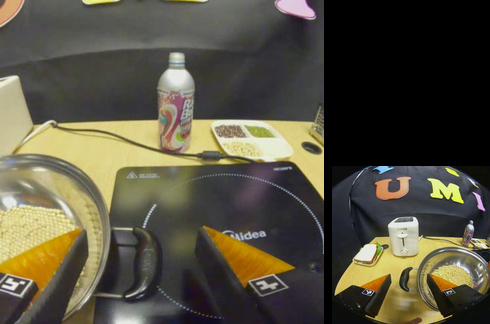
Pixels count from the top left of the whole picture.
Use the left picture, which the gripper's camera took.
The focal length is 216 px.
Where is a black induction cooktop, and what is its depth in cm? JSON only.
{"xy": [245, 206], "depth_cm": 21.6}
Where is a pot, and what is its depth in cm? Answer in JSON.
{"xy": [11, 187], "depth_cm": 26.0}
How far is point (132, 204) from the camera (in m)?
0.24
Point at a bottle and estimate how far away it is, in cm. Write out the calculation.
Pixel: (175, 103)
Edge pixels: (157, 101), (193, 103)
Apparent size = √((193 - 157)² + (103 - 101)²) = 36 px
Actual size ≈ 6.2 cm
Distance from the camera = focal length × actual size / apparent size = 216 × 6.2 / 36 = 37.2 cm
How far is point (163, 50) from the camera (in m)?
0.54
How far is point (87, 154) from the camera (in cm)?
41.8
